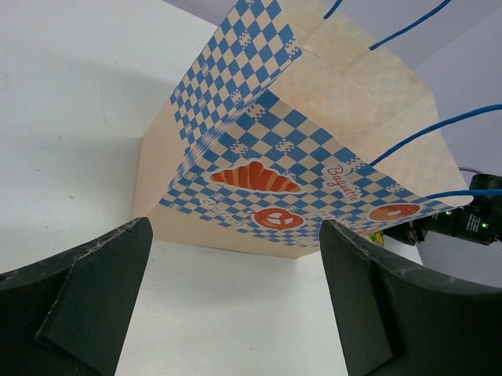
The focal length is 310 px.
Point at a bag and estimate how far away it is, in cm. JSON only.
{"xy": [262, 142], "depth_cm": 23.2}
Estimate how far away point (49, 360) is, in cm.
7.7
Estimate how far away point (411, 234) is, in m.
0.603
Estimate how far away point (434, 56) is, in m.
0.829
